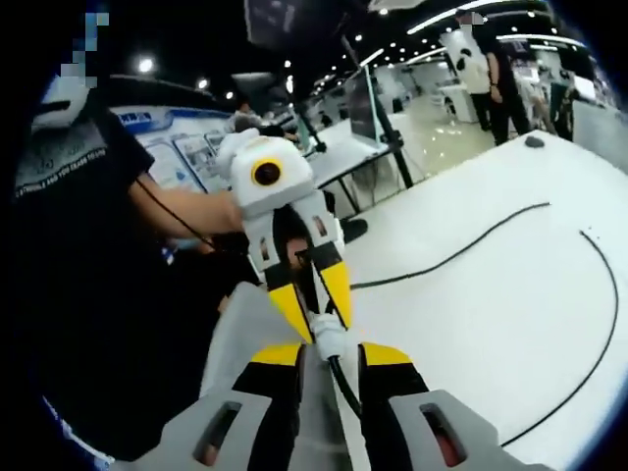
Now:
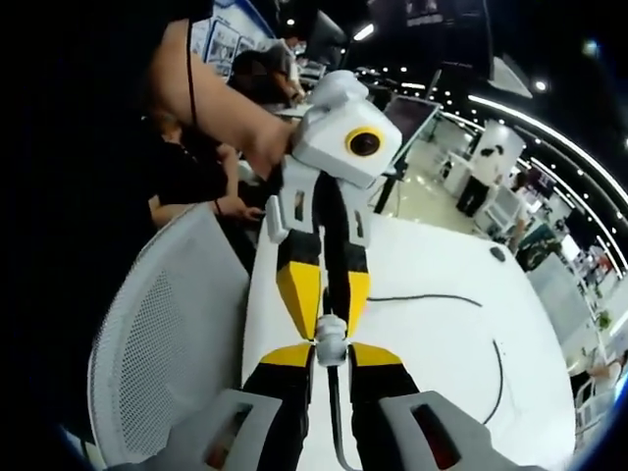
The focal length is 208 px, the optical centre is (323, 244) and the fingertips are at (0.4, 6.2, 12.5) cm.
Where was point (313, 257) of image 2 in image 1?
[285, 279]
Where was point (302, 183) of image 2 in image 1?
[262, 230]
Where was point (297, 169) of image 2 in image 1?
[253, 224]
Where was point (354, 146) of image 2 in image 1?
[264, 181]
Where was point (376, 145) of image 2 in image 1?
[275, 168]
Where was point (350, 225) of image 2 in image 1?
[312, 232]
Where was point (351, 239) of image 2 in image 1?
[316, 243]
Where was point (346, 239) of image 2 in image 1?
[312, 246]
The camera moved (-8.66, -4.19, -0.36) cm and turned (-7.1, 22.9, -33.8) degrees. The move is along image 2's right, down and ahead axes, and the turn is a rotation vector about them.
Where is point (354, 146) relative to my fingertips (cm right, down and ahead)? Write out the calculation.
Same point in image 1: (264, 181)
Lens distortion: small
With the camera's turn undone = (264, 181) rotated by (7.1, -22.9, 33.8) degrees = (226, 83)
Shift in x = 226 - 354 = -128 px
Pixels from centre = 226 - 323 = -97 px
Depth = (focal length * move right - pixels from centre * move ahead) / shift = (208 * (-8.66) - (-97) * (-0.36)) / (-128) = (-1801.28 - 34.92) / (-128) = -1836.2 / (-128) = 14.3 cm
Right of the camera ≈ 2.4 cm
Down from the camera ≈ -7.3 cm
Offset = (right, down, depth) - fingertips = (2.4, -7.3, 14.3) - (0.4, 6.2, 12.5) = (2.0, -13.5, 1.8) cm
Between the fingers? no
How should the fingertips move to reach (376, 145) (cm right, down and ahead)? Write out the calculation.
Same point in image 1: (275, 168)
Lens distortion: small
With the camera's turn undone = (275, 168) rotated by (7.1, -22.9, 33.8) degrees = (247, 81)
Shift in x = 247 - 376 = -129 px
Pixels from centre = 247 - 323 = -76 px
Depth = (focal length * move right - pixels from centre * move ahead) / shift = (208 * (-8.66) - (-76) * (-0.36)) / (-129) = (-1801.28 - 27.36) / (-129) = -1828.64 / (-129) = 14.2 cm
Right of the camera ≈ 4.0 cm
Down from the camera ≈ -7.5 cm
Offset = (right, down, depth) - fingertips = (4.0, -7.5, 14.2) - (0.4, 6.2, 12.5) = (3.6, -13.7, 1.7) cm
Between the fingers? no
